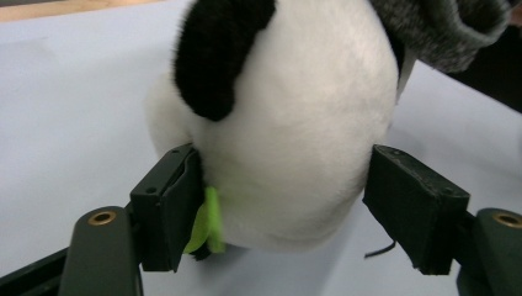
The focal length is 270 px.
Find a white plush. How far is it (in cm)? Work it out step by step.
Position in the image: (285, 152)
Edge pixels: (248, 55), (349, 210)
Span in the image = sqrt((349 - 248)^2 + (210 - 55)^2) = 185 px
Actual span ≈ 6.9 cm
Depth = focal length * actual span / span in the image = 270 * 6.9 / 185 = 10.1 cm
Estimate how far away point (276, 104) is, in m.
0.10
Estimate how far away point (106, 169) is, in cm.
17.5
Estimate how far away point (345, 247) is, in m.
0.19
